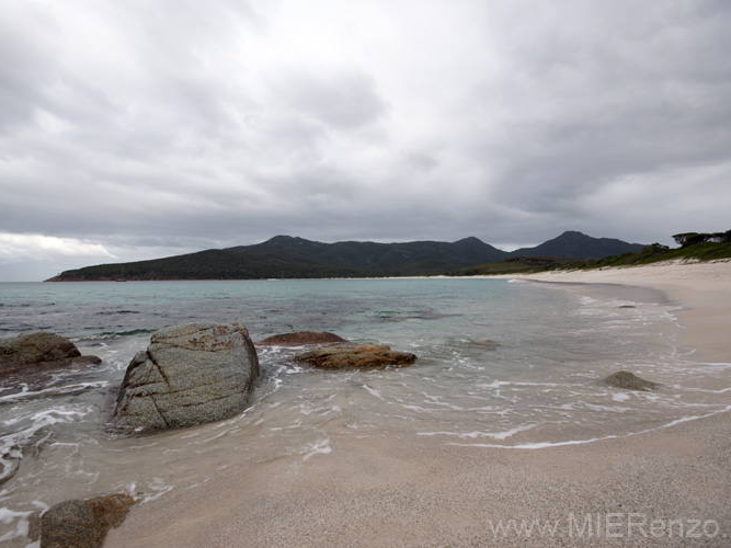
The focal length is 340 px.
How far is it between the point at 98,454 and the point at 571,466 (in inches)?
265

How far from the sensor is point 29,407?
7.17 metres

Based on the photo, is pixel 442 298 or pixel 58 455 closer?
pixel 58 455

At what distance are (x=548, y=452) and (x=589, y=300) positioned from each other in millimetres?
29539

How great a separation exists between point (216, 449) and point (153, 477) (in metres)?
0.92

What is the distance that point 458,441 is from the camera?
512 cm

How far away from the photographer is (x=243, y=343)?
8723 mm

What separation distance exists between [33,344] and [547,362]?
1593 centimetres

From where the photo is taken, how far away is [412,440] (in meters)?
5.19

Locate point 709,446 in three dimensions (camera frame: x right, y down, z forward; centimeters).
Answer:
(426, 215, 445)

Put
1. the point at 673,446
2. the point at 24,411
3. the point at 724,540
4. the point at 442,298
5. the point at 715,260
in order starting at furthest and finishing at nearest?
1. the point at 715,260
2. the point at 442,298
3. the point at 24,411
4. the point at 673,446
5. the point at 724,540

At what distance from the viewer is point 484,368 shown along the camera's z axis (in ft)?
32.0

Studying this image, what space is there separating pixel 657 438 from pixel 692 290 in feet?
106

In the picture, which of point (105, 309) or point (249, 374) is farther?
point (105, 309)

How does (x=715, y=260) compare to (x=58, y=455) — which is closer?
(x=58, y=455)

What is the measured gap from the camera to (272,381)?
29.5 feet

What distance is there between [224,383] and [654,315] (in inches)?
816

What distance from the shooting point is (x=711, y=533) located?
9.44ft

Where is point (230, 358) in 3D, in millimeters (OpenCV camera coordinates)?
(-3184, 2010, 7963)

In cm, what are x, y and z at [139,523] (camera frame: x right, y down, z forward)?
(-238, 263, 352)

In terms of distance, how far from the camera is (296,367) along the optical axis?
1036cm

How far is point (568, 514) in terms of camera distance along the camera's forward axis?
319 centimetres

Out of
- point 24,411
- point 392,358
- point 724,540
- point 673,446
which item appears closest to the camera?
point 724,540
